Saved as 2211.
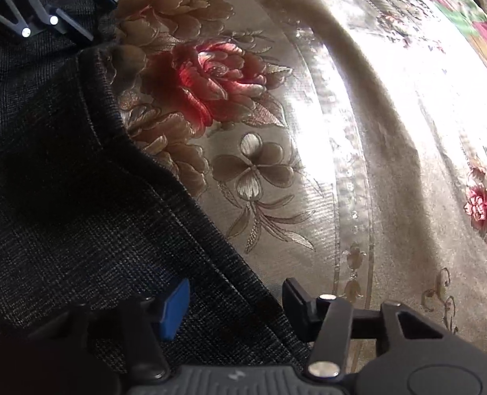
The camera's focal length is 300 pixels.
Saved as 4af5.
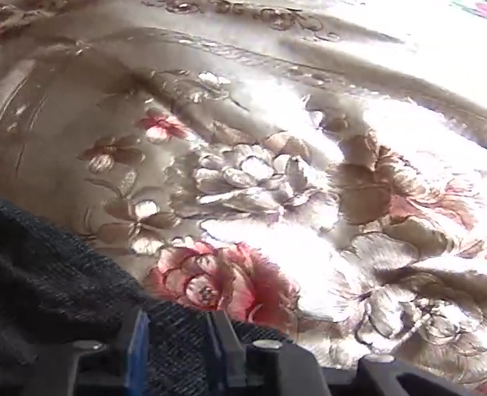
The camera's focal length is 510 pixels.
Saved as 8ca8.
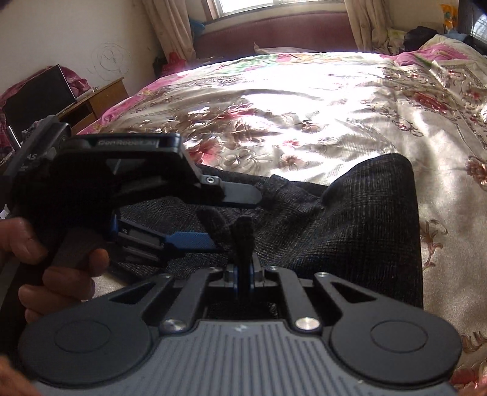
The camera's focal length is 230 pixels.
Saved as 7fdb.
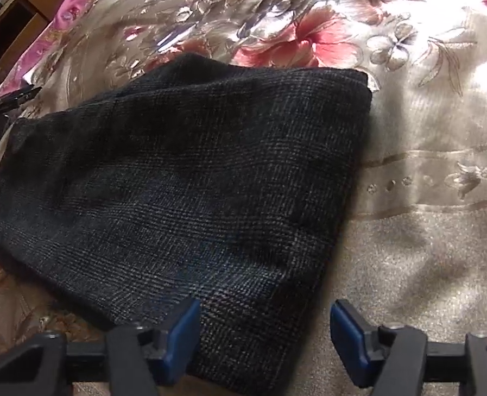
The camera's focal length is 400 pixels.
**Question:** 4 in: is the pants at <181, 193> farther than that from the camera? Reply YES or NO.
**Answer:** YES.

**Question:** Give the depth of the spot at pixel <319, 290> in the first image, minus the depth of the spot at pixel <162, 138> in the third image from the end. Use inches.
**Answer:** -6 in.

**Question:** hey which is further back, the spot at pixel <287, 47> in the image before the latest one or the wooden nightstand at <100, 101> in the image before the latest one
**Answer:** The spot at pixel <287, 47> in the image before the latest one.

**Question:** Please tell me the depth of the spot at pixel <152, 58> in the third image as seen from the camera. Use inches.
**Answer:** 84 in.

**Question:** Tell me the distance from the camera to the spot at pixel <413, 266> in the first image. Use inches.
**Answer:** 8 in.

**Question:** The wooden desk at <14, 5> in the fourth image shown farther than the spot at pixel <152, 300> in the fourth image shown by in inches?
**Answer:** 41 in.

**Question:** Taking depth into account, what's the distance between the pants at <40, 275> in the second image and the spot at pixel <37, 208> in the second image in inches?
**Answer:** 3 in.

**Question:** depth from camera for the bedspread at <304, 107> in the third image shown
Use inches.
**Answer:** 17 in.

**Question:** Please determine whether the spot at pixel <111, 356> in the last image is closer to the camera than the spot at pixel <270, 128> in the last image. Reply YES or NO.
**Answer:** YES.

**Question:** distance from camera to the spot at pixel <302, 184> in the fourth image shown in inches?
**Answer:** 8 in.

